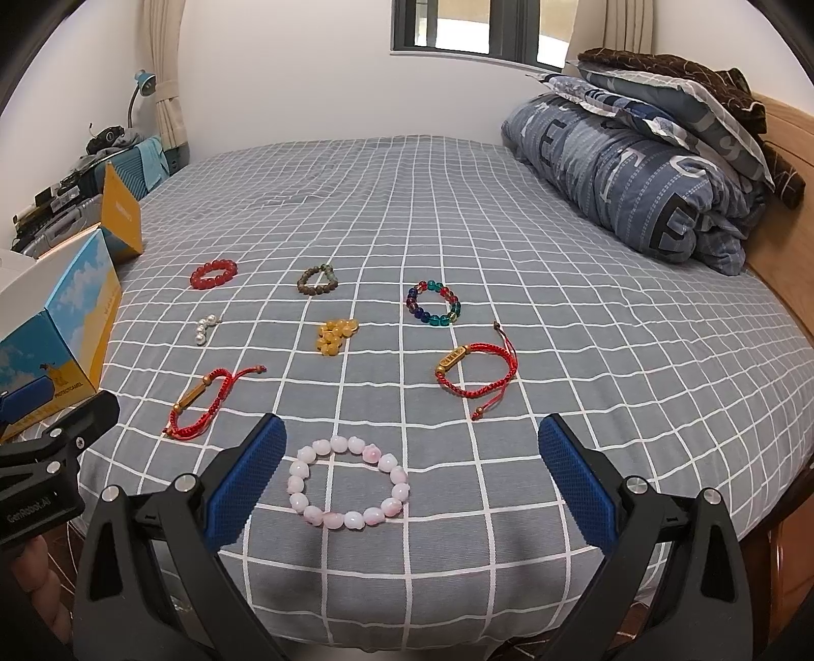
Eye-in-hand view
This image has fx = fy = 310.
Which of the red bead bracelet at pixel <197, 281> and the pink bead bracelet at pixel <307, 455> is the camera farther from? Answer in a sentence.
Of the pair the red bead bracelet at pixel <197, 281> and the pink bead bracelet at pixel <307, 455>, the one farther out is the red bead bracelet.
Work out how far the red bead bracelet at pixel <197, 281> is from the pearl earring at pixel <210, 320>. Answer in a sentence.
The vector from the red bead bracelet at pixel <197, 281> to the pearl earring at pixel <210, 320> has a length of 114mm.
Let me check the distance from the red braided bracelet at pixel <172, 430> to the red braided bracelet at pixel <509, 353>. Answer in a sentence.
Going straight from the red braided bracelet at pixel <172, 430> to the red braided bracelet at pixel <509, 353> covers 294mm.
